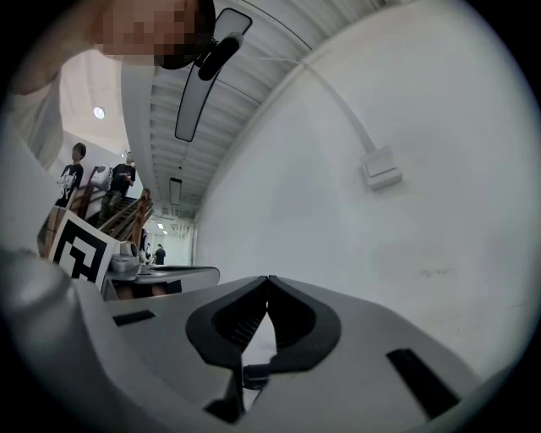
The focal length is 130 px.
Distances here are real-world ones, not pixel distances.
Euclidean distance the point at (171, 219) to the point at (300, 183): 446.3 centimetres
closer to viewer the point at (171, 219) vs the point at (172, 127): the point at (172, 127)
farther item, the point at (271, 97) vs the point at (300, 183): the point at (271, 97)
nearest pick (the point at (243, 123), the point at (199, 241)): the point at (243, 123)
depth reading for the point at (370, 214): 28.3 centimetres
Euclidean distance the point at (243, 123) to the point at (172, 127): 86.9 centimetres
